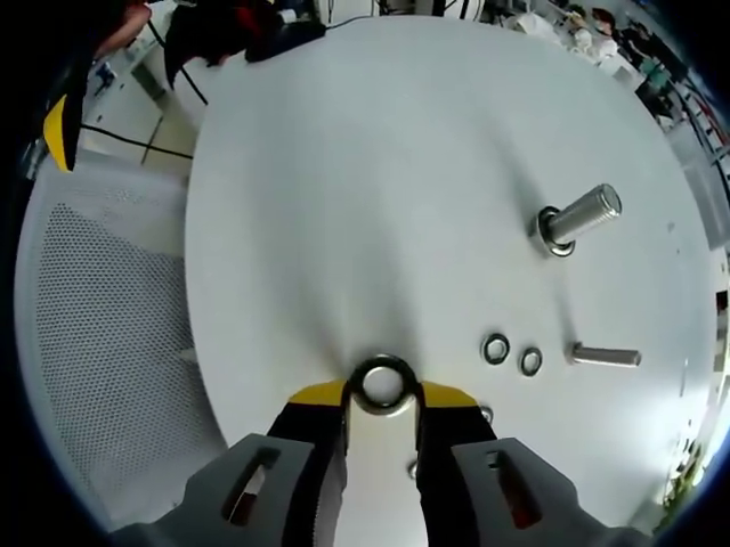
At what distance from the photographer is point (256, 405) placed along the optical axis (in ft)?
0.400

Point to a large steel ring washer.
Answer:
(383, 362)

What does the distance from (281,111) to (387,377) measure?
0.219 m

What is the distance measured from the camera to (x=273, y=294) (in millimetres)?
133

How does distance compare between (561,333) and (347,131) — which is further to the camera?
(347,131)

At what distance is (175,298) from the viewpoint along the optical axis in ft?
0.457

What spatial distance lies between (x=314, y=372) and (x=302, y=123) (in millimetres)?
178

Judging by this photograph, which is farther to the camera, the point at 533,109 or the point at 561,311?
the point at 533,109

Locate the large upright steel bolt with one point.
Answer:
(578, 218)

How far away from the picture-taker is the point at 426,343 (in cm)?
12.6

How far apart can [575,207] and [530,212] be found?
0.046 m

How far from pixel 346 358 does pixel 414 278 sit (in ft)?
0.189

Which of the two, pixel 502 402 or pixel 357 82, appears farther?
pixel 357 82

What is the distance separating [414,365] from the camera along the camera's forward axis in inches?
4.90

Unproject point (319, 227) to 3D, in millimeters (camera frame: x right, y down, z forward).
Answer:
(-32, -31, 140)

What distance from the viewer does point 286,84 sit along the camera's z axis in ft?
0.554

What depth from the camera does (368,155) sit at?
0.148 meters

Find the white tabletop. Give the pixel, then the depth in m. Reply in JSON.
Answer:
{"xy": [342, 172], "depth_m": 0.146}

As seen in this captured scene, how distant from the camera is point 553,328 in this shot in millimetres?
124

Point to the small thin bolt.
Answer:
[605,357]

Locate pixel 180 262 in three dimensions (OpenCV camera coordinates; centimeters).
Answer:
(-15.1, -1.3, 14.6)
